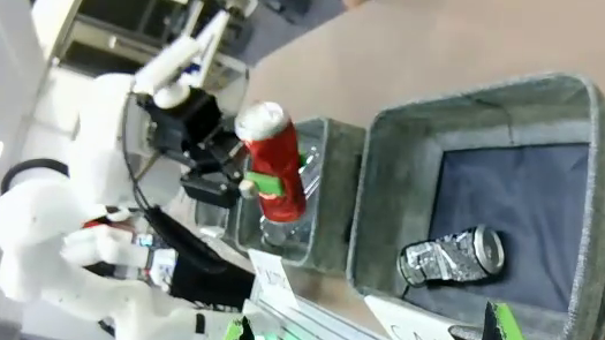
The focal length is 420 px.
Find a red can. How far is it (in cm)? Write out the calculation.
Pixel: (270, 160)
Endpoints: (253, 170), (299, 154)
Size in the image = sqrt((299 - 253)**2 + (170 - 154)**2) = 49 px
True size ~ 4.8 cm
Depth = focal length * true size / size in the image = 420 * 4.8 / 49 = 41.1 cm
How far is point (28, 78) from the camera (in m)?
3.772
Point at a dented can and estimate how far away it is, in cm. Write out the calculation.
Pixel: (454, 257)
Endpoints: (445, 237), (457, 281)
Size in the image = sqrt((457 - 445)**2 + (281 - 237)**2) = 46 px
True size ~ 4.9 cm
Depth = focal length * true size / size in the image = 420 * 4.9 / 46 = 44.7 cm
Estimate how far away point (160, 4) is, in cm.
492.2
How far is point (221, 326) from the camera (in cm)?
102.6
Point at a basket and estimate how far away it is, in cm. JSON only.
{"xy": [385, 193], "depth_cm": 51.3}
